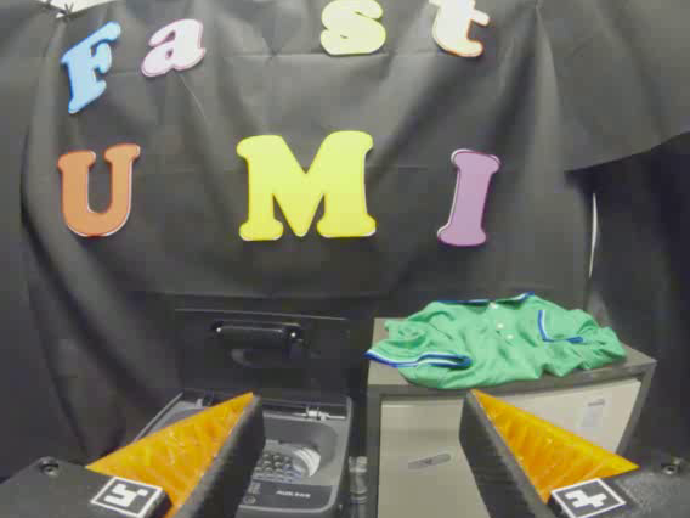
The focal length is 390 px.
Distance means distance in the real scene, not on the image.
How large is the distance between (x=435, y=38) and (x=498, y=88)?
10.23 inches

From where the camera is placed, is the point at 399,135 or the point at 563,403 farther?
the point at 399,135

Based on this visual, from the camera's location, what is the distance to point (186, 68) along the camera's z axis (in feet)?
3.070

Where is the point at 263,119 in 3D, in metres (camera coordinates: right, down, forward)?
(-0.227, -0.429, 0.984)

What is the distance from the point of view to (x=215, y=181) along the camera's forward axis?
1.008 meters

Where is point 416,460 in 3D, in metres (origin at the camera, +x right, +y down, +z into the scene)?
(0.093, 0.321, 0.468)

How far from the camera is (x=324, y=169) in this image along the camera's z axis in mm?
1015

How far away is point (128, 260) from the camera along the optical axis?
41.96 inches

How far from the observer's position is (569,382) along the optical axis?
0.414 meters

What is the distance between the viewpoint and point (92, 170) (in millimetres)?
1010

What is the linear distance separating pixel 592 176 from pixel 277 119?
3.068 ft

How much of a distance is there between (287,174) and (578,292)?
0.935m

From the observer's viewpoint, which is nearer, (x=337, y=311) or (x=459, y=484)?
(x=459, y=484)

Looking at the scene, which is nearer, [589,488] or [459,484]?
[589,488]

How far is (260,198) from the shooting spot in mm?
1022

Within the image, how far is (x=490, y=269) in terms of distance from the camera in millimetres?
1068

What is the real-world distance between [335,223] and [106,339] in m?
0.859
